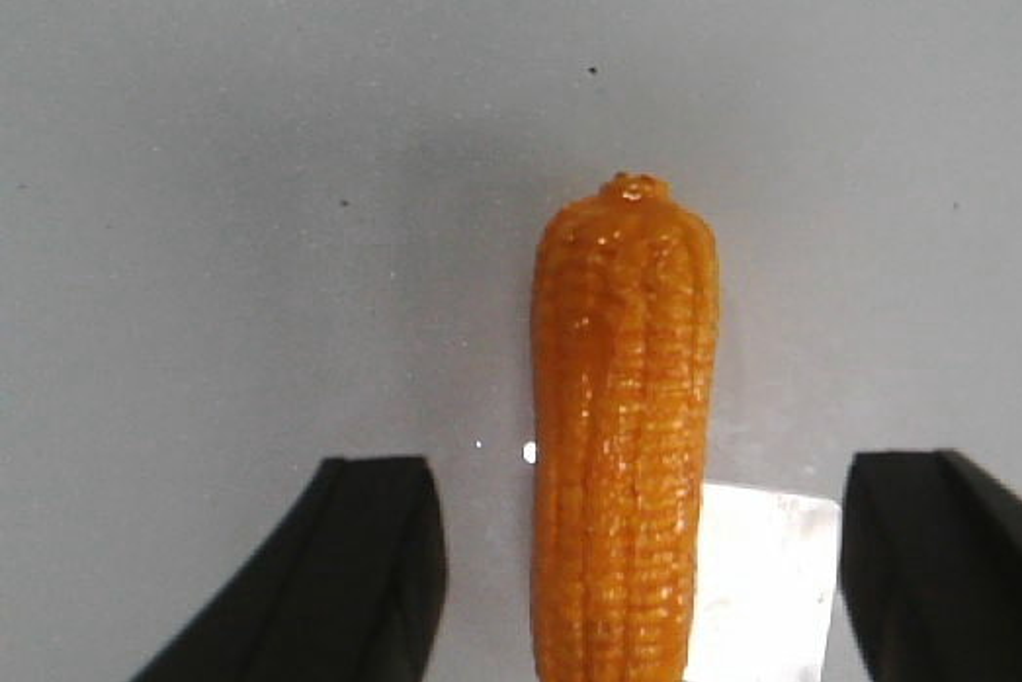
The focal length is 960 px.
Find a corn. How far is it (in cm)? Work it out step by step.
Position in the image: (622, 319)
Edges: (538, 467), (702, 467)
Apparent size = 702 - 538 = 164 px
True size ~ 3.7 cm
Depth = focal length * true size / apparent size = 960 * 3.7 / 164 = 21.7 cm
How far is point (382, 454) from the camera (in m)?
0.25
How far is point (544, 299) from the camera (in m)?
0.21
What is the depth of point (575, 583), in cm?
21.0
